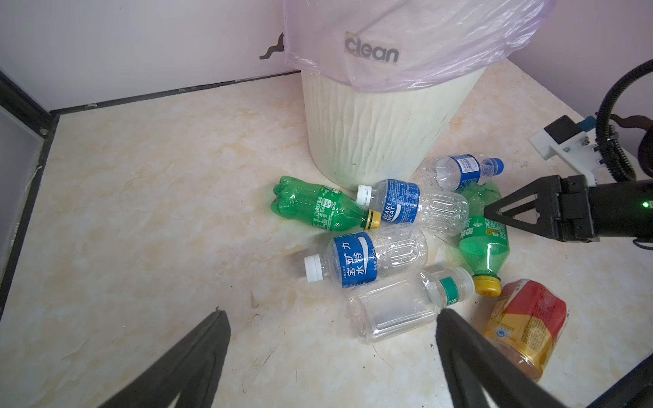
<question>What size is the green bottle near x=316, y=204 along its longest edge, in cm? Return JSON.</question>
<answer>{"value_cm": 16}</answer>
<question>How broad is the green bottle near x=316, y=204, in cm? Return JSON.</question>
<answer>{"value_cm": 5}</answer>
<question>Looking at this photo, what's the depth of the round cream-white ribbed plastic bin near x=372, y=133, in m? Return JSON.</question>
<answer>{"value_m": 0.28}</answer>
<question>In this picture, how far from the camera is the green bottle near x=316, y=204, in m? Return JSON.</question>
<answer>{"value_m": 0.32}</answer>
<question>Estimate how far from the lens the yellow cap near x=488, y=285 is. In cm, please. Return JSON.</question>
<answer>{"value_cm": 30}</answer>
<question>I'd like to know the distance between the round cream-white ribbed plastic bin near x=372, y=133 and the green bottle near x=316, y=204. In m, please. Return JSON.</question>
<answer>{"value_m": 0.12}</answer>
